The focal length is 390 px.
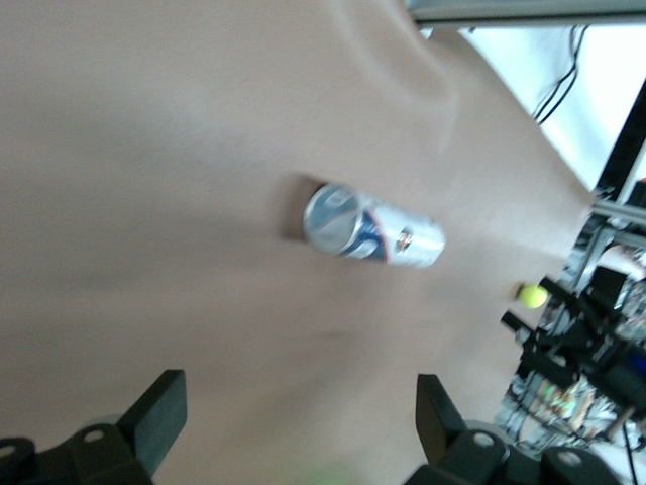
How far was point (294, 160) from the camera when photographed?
405 mm

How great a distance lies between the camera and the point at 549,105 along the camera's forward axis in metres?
0.82

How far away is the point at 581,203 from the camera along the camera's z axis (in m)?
1.27

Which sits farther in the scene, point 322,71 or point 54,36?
point 322,71

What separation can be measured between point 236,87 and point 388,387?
1.978ft

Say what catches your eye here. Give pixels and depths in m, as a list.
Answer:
- can [373, 227]: 0.426 m

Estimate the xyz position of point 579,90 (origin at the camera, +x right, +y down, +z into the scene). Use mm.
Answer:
(598, -368, 913)

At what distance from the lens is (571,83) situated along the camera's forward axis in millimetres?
856

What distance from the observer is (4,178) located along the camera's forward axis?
24.9cm

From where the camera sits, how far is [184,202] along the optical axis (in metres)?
0.34

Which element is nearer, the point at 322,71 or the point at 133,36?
the point at 133,36

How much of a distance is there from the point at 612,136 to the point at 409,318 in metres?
1.09

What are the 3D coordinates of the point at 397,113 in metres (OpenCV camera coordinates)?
(0.090, -0.168, 0.493)

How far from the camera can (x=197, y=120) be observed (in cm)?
32.2

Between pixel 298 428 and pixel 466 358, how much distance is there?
586 mm

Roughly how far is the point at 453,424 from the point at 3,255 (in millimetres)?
299

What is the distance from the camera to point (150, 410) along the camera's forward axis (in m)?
0.12

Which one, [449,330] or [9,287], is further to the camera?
[449,330]
